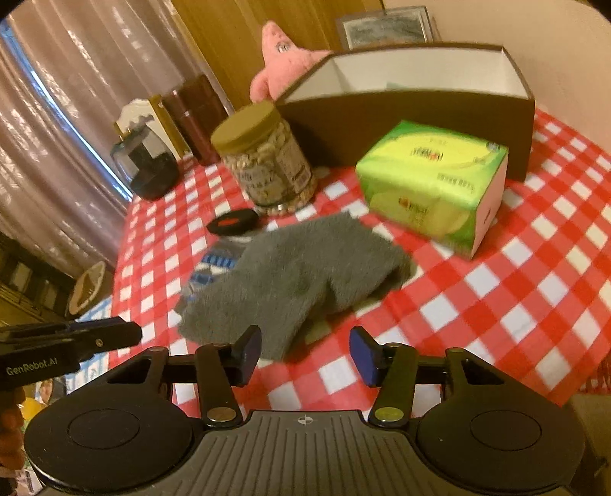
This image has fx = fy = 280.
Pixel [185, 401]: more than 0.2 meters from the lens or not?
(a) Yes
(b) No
a
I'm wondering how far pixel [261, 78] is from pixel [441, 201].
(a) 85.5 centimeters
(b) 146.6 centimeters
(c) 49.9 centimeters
c
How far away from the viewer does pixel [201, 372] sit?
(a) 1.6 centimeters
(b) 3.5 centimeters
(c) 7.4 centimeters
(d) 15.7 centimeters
c
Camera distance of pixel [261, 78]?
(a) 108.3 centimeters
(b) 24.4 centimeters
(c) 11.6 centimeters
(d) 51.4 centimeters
d
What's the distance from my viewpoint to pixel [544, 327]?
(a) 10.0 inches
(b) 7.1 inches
b
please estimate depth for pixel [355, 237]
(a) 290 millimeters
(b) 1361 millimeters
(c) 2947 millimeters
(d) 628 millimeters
a
